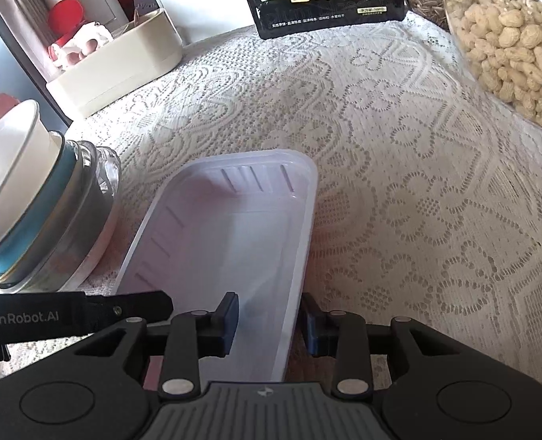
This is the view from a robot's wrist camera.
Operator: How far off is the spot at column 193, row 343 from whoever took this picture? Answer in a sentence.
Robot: In this image, the depth of the spot at column 193, row 343 is roughly 7.3 cm.
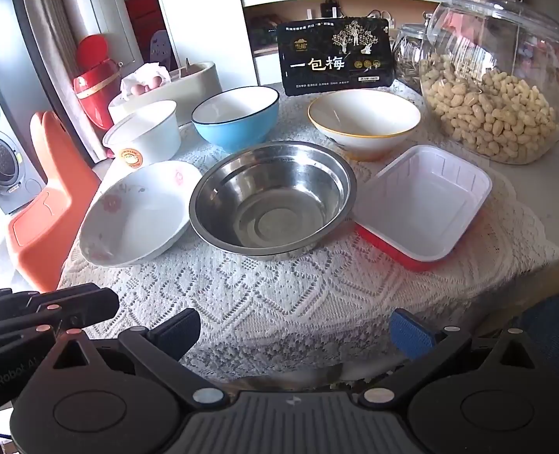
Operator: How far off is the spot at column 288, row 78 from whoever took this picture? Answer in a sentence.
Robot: In this image, the depth of the spot at column 288, row 78 is roughly 54.9 cm.
